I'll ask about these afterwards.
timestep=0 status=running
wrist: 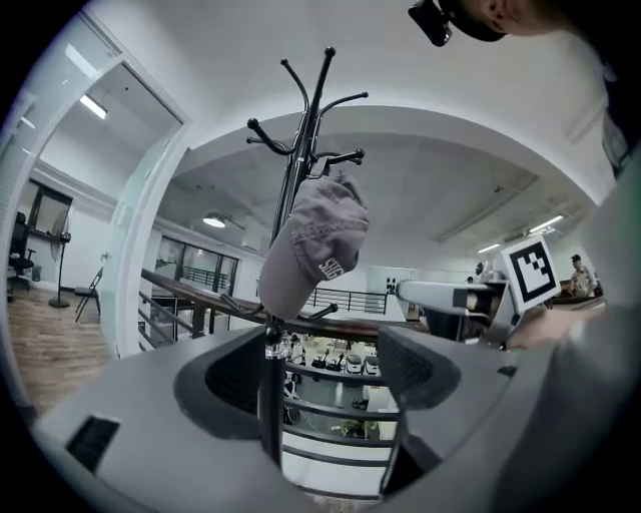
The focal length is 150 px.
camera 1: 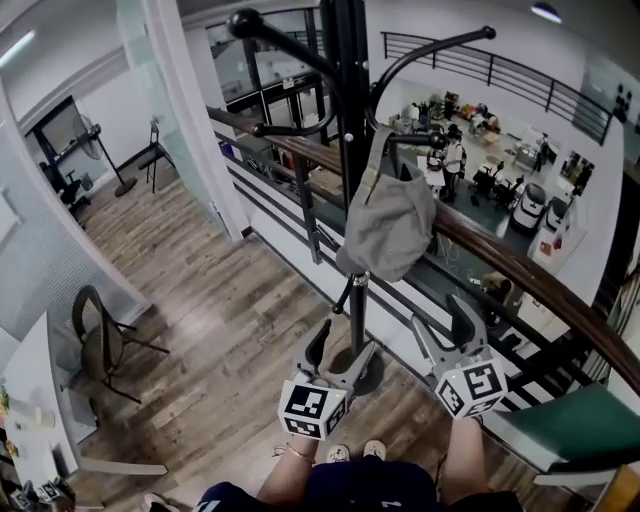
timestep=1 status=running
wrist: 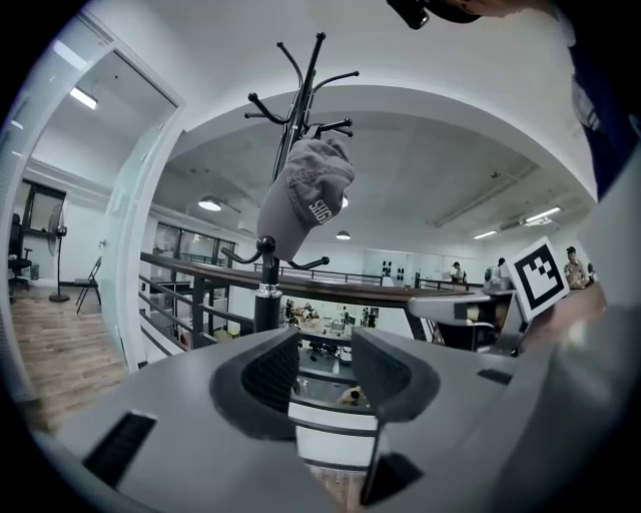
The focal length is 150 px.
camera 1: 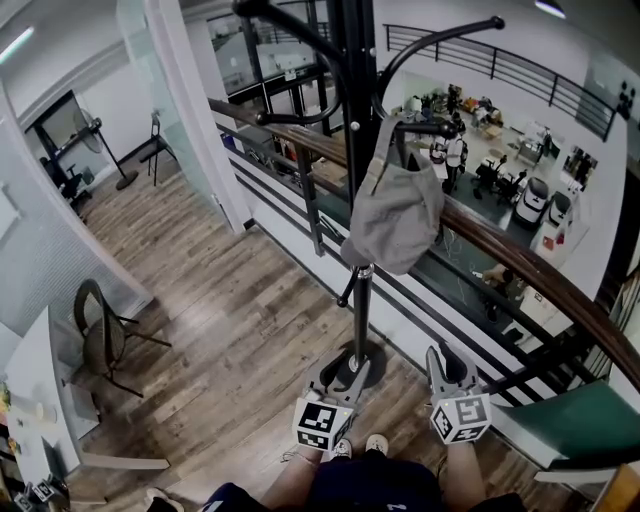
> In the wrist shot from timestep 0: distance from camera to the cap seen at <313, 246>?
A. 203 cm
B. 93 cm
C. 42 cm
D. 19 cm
D
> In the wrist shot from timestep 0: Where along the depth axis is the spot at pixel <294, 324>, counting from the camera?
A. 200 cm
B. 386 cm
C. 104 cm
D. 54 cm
D
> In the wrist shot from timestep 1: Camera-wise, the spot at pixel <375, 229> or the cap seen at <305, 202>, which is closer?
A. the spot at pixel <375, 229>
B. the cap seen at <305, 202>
B
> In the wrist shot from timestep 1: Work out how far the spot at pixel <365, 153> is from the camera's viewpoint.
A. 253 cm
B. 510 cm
A
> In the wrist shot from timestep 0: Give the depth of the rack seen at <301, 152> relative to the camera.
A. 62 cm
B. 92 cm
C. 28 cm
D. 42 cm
C
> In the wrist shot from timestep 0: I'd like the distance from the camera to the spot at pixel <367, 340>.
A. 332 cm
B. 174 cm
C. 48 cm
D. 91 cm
C
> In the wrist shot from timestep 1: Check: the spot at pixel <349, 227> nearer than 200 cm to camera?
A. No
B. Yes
A
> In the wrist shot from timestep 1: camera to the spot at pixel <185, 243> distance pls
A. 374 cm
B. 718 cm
A
